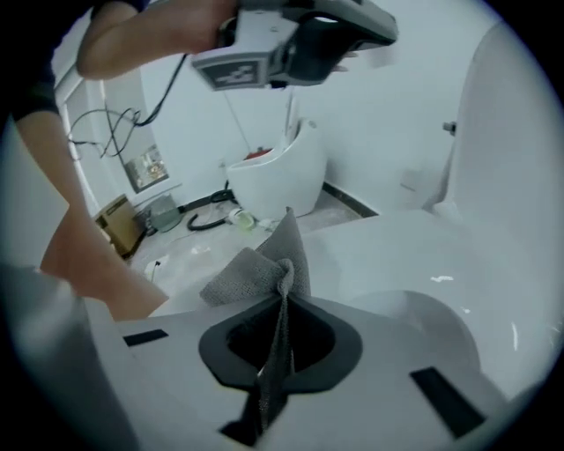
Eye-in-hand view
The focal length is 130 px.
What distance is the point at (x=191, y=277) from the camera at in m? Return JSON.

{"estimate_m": 0.643}

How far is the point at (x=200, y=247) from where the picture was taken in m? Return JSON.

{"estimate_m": 0.828}

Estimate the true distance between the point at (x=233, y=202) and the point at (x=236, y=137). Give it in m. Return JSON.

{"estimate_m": 0.659}

